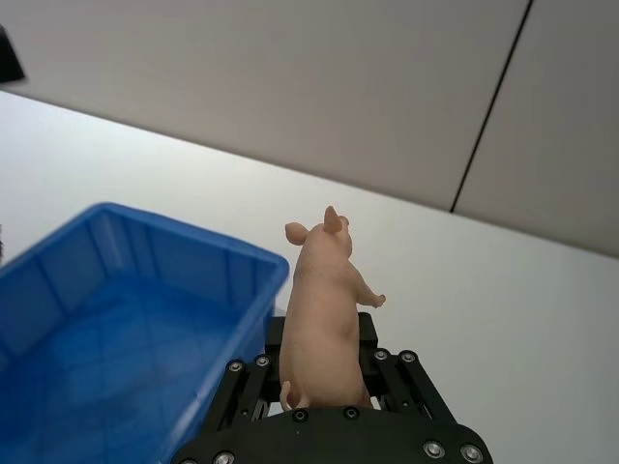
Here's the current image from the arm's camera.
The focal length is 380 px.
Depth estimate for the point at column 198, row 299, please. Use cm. 33.9
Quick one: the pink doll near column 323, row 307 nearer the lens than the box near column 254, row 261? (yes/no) Yes
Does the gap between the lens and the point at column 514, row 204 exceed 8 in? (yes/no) Yes
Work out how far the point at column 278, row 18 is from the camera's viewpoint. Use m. 0.436
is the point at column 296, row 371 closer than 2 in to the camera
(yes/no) No
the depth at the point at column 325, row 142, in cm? 50.5
